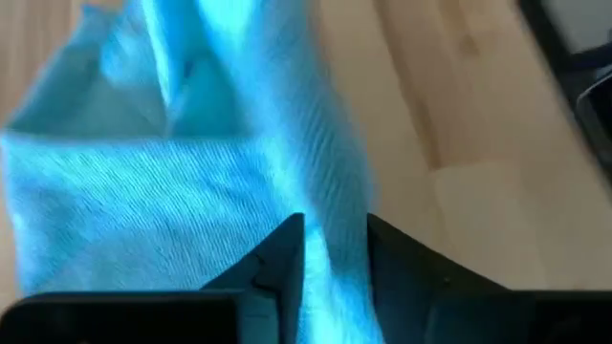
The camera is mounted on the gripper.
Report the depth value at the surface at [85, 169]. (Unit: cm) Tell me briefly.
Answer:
The surface at [85, 169] is at a depth of 17 cm.
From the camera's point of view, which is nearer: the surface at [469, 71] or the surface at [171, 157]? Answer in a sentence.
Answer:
In this photo, of the surface at [469, 71] and the surface at [171, 157], the one closer to the camera is the surface at [171, 157].
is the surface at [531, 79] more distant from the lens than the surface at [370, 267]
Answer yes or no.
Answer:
Yes
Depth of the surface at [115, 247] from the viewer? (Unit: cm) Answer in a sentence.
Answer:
The range from the camera to the surface at [115, 247] is 17 cm.
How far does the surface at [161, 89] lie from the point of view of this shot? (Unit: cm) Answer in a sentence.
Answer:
Looking through the camera, the surface at [161, 89] is about 19 cm away.
